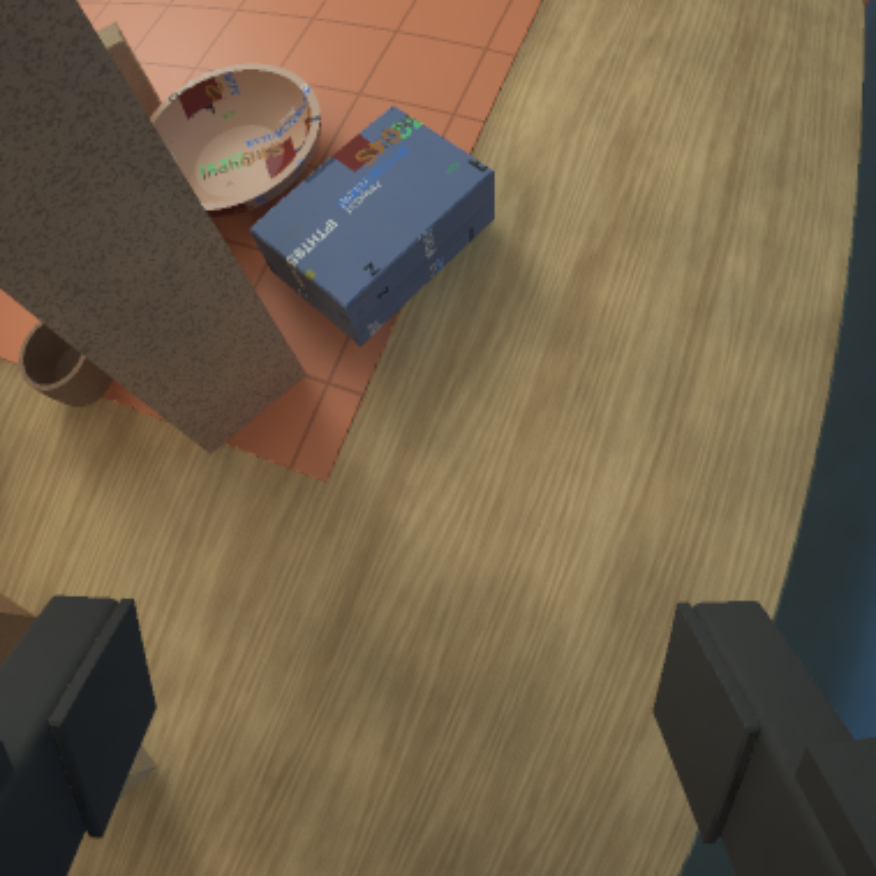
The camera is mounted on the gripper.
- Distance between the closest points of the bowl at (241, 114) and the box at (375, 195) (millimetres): 14
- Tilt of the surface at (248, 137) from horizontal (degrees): 1
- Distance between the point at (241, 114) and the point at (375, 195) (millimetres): 107
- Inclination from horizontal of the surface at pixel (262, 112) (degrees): 34
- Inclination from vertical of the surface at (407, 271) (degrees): 0
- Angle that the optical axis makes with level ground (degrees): 73
